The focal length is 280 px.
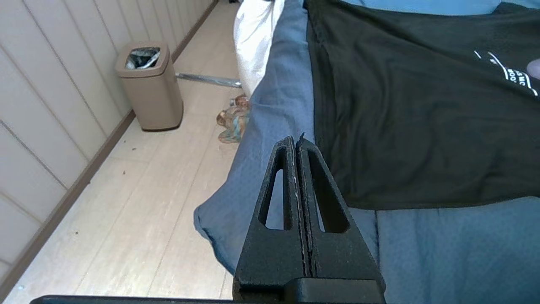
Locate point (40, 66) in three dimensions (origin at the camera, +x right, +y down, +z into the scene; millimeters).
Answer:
(-680, -264, 808)

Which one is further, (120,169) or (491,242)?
(120,169)

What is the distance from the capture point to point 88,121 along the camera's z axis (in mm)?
1028

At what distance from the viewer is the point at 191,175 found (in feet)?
3.614

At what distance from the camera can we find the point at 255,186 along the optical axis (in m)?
0.350

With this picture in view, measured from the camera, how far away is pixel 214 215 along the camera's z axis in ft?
1.248

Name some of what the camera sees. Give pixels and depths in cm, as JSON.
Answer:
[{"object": "garment", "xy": [413, 126], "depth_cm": 37.1}]

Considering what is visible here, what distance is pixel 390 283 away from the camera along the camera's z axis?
28.8 cm

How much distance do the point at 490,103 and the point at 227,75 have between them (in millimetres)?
1364

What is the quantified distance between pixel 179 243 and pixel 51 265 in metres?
0.401

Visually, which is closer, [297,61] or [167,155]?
[297,61]

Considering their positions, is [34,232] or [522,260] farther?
[34,232]

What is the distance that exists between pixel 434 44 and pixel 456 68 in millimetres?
70

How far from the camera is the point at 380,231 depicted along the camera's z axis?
307mm

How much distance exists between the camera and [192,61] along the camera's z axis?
67.02 inches

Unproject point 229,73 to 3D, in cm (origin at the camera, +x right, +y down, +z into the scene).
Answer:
(-23.6, -47.8, 159.4)

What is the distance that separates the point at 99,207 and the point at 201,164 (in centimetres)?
40.1

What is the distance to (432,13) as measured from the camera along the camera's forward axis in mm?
599
